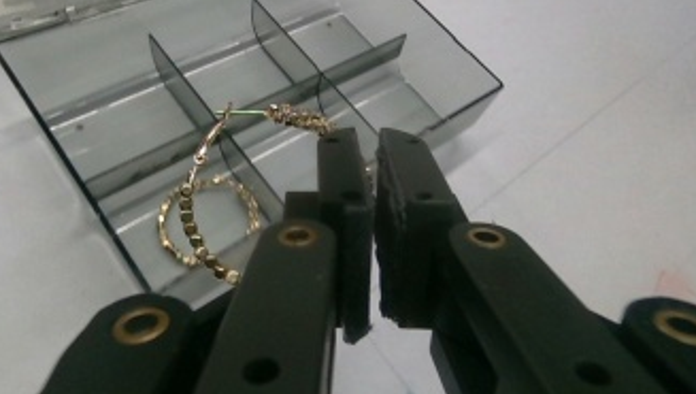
1. From the camera, how far is the organizer box seen at column 437, row 94 (millimeters)? Answer in a sentence. Write "NOT_FOUND" for anything that's not in the picture.
That's 262 millimeters.
2. Depth estimate for pixel column 690, row 186, please. [millimeters] Answer in a sentence.
Its depth is about 283 millimeters.
